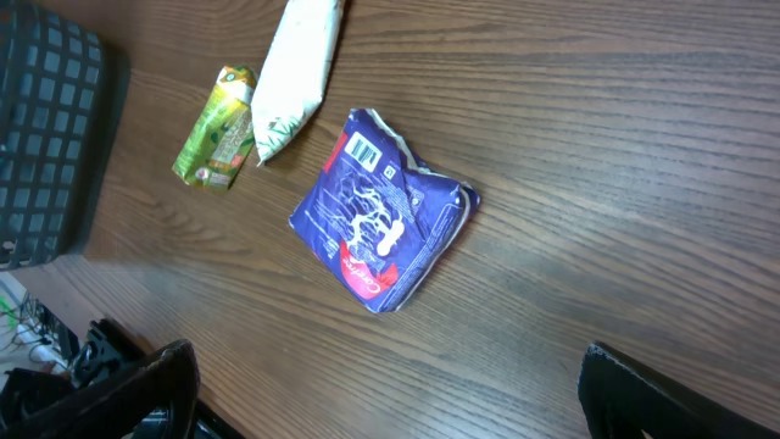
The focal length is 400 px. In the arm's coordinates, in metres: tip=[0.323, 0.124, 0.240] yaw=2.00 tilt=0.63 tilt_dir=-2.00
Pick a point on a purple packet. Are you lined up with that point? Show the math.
Purple packet: pixel (383, 212)
Spot straight below the gripper: (521, 270)
Gap right in the picture ≈ -0.096 m
Gap up in the picture ≈ 0.046 m
Picture right, in the arm's axes = (cos(yaw), sin(yaw)) = (cos(2.00), sin(2.00)) = (-0.416, 0.909)
Picture up, in the arm's axes = (-sin(yaw), cos(yaw)) = (-0.909, -0.416)
Move = gap right · picture right + gap up · picture up = -0.096 · (-0.416, 0.909) + 0.046 · (-0.909, -0.416) = (-0.002, -0.106) m
New position = tip + move = (0.323, 0.124) + (-0.002, -0.106) = (0.321, 0.018) m
Distance to move = √((-0.002)² + (-0.106)²) = 0.106 m
Lined up (within 0.02 m)? 0.106 ≥ 0.02, so no
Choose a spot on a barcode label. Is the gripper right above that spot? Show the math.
Barcode label: pixel (358, 148)
Spot straight below the gripper: (521, 270)
Gap right in the picture ≈ -0.119 m
Gap up in the picture ≈ 0.098 m
Picture right, in the arm's axes = (cos(yaw), sin(yaw)) = (cos(2.00), sin(2.00)) = (-0.416, 0.909)
Picture up, in the arm's axes = (-sin(yaw), cos(yaw)) = (-0.909, -0.416)
Move = gap right · picture right + gap up · picture up = -0.119 · (-0.416, 0.909) + 0.098 · (-0.909, -0.416) = (-0.040, -0.149) m
New position = tip + move = (0.323, 0.124) + (-0.040, -0.149) = (0.283, -0.025) m
Distance to move = √((-0.040)² + (-0.149)²) = 0.154 m
Lined up (within 0.02 m)? 0.154 ≥ 0.02, so no
